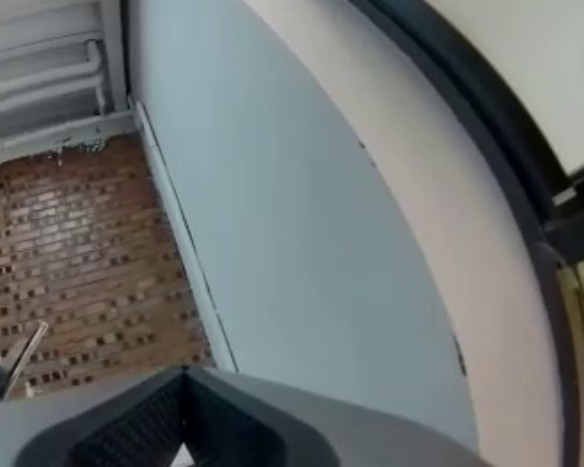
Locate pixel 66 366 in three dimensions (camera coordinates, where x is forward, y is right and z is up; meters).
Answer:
(0.937, -1.071, -0.706)

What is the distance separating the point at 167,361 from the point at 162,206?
36.01 inches

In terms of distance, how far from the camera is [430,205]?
1.095ft

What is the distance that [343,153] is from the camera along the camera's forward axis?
34.8 cm

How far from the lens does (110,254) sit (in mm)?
1250

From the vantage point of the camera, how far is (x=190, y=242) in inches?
44.28

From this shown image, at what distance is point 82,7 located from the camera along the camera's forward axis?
97.5cm

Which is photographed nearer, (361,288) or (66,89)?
(361,288)

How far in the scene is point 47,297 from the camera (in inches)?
39.09

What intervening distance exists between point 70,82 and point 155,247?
1.198 meters

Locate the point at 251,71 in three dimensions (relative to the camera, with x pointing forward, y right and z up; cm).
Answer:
(43.7, -5.5, 28.5)

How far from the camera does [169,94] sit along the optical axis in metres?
0.853

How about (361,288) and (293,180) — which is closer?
(361,288)

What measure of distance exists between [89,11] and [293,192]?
180.8 centimetres

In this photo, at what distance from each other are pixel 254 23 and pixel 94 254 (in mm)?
1400

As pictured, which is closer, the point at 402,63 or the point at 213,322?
the point at 402,63

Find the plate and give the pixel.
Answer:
(23, 359)

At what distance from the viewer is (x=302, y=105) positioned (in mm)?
374
